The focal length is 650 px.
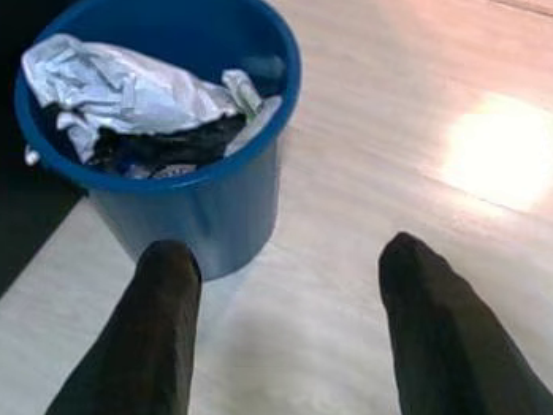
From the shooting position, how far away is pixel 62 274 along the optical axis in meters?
0.806

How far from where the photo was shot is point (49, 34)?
2.077 feet

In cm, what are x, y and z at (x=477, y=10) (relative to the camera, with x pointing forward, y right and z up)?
(100.7, 31.5, 31.0)

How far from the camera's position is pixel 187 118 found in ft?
2.104

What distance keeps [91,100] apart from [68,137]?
47 mm

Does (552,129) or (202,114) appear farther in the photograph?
(552,129)

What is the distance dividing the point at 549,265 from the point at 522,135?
196 mm

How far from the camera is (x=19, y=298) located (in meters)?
0.788

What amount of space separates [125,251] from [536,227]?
50.4 centimetres

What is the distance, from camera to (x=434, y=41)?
0.978 meters

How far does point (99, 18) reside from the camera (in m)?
0.679

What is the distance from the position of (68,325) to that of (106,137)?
0.251m

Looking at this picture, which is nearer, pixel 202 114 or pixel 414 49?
pixel 202 114

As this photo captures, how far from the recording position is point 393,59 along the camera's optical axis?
0.963 meters

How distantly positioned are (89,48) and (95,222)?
11.51 inches

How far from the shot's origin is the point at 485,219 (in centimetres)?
82.0

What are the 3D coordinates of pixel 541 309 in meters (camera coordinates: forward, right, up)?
(0.753, 0.298, -0.114)

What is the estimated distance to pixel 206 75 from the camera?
798 mm

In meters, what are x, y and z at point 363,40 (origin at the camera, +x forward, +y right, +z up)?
(0.985, 0.134, 0.258)

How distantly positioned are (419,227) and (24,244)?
0.486 m
